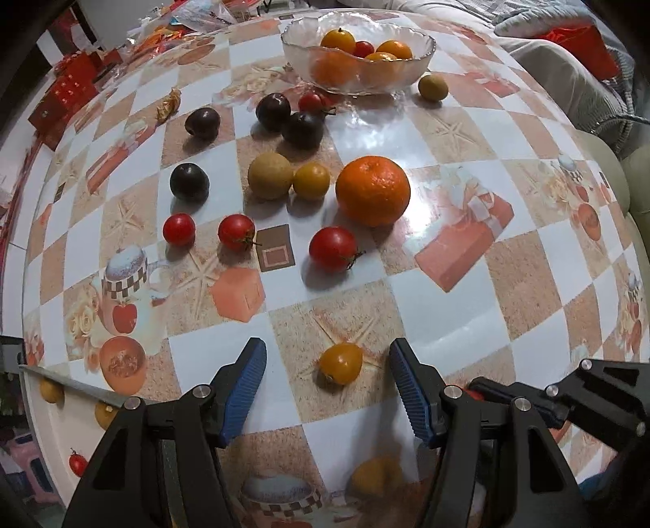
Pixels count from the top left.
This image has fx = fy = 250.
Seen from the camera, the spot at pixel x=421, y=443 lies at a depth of 111 mm.
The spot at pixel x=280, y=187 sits 129 mm from the camera.
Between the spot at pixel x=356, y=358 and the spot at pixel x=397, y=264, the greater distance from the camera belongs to the spot at pixel x=397, y=264.
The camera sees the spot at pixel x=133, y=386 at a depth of 117 mm.
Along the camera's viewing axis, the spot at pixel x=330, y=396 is 119 mm out.
